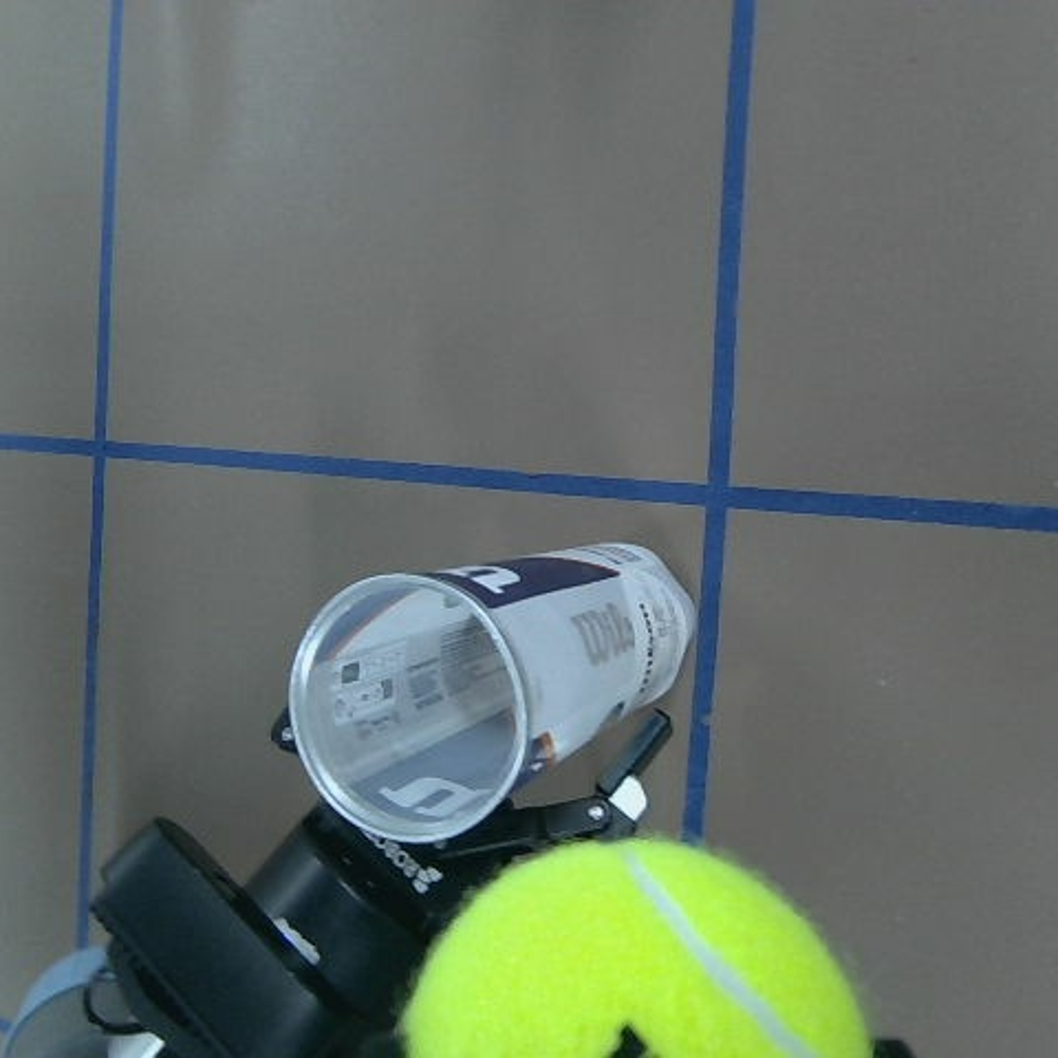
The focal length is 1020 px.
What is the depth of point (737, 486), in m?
0.461
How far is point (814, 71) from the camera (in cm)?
44.1
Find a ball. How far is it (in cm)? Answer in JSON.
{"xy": [642, 946], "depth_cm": 13.0}
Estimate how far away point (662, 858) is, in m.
0.144
